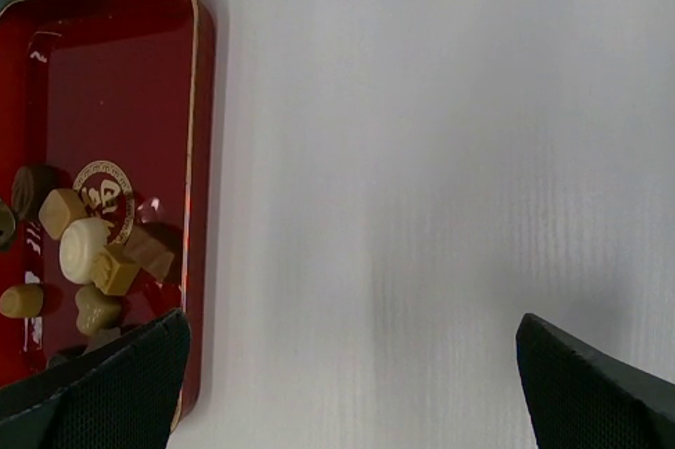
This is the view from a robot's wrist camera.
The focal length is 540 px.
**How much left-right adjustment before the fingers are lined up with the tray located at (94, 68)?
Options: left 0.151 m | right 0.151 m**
left 0.151 m

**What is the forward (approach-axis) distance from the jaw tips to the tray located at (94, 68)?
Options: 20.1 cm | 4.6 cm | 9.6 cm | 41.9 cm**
20.1 cm

